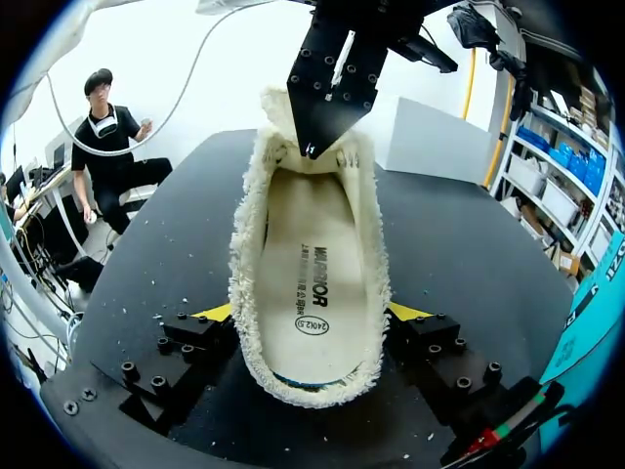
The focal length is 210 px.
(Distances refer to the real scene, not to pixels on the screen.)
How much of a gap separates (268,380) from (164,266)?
0.137 m

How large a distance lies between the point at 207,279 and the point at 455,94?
2022 mm

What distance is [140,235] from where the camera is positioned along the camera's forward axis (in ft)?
0.554

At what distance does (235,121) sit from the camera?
1.217 meters

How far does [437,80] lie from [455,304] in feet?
5.887

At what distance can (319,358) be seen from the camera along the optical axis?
0.085 meters

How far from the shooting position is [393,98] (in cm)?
28.1

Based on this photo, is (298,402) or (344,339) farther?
(344,339)

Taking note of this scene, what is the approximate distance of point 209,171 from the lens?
0.975 ft

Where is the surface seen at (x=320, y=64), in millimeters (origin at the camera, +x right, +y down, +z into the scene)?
(3, -85, 79)

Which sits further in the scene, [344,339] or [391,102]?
[391,102]

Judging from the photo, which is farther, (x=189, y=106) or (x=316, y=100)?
(x=189, y=106)

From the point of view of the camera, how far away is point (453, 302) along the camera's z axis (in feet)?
0.454

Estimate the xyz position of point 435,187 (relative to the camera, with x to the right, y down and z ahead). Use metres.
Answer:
(0.220, -0.082, 0.323)

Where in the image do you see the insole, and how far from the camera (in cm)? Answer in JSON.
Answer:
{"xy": [314, 294], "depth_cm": 11.6}

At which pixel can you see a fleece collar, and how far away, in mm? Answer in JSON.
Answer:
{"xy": [245, 265], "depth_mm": 93}

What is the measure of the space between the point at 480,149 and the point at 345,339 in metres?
0.512

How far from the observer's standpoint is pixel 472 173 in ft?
1.234

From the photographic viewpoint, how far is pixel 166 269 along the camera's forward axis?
0.142 metres
